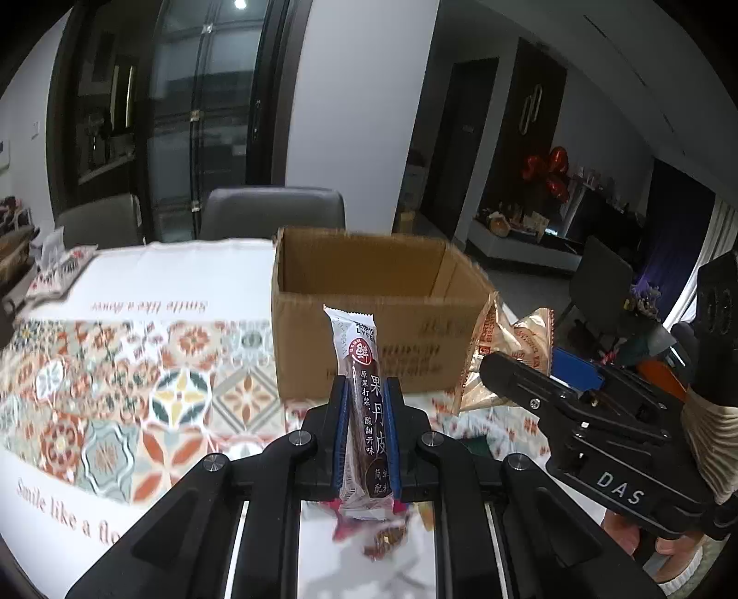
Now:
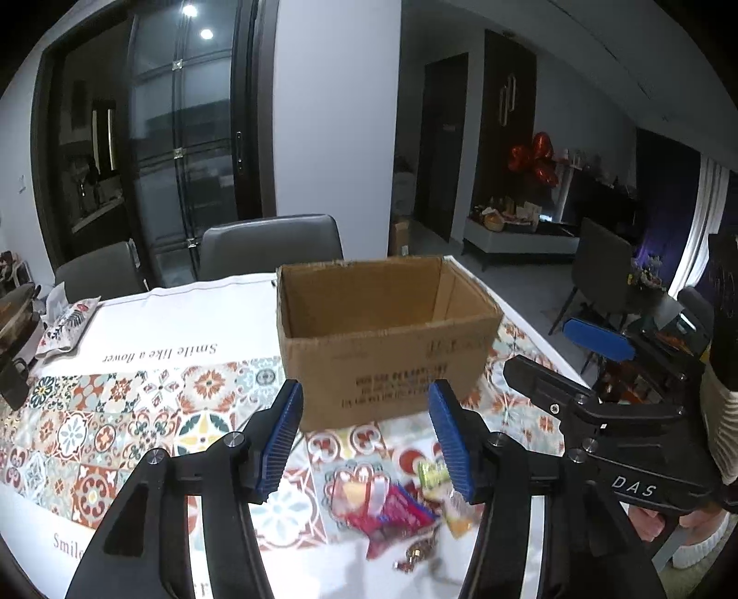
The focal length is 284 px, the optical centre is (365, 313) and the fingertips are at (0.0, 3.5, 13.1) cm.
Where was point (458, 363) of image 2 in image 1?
[449, 347]
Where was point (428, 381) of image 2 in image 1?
[417, 362]
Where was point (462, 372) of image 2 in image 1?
[453, 358]
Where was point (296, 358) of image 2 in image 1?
[287, 317]
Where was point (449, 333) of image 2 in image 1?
[445, 313]
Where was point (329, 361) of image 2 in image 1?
[319, 325]
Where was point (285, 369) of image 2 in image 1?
[274, 330]
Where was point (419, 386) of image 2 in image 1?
[408, 366]
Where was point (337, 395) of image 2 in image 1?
[323, 362]
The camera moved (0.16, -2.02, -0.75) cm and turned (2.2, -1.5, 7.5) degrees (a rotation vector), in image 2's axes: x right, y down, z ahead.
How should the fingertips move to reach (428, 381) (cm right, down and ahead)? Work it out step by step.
In image 1: (417, 362)
Lens distortion: too large to triangulate
Depth by eye ≈ 30.7 cm
Right of the camera ≈ 7.0 cm
Down from the camera ≈ 7.6 cm
Offset = (right, down, depth) - fingertips = (7.0, 7.6, 30.7) - (0.0, 3.5, 13.1) = (7.0, 4.1, 17.6) cm
Between the fingers? no
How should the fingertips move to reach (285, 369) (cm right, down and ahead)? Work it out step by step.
In image 1: (274, 330)
Lens distortion: too large to triangulate
Depth by eye ≈ 25.0 cm
Right of the camera ≈ -7.3 cm
Down from the camera ≈ 5.1 cm
Offset = (right, down, depth) - fingertips = (-7.3, 5.1, 25.0) - (0.0, 3.5, 13.1) = (-7.3, 1.6, 11.9) cm
Between the fingers? no
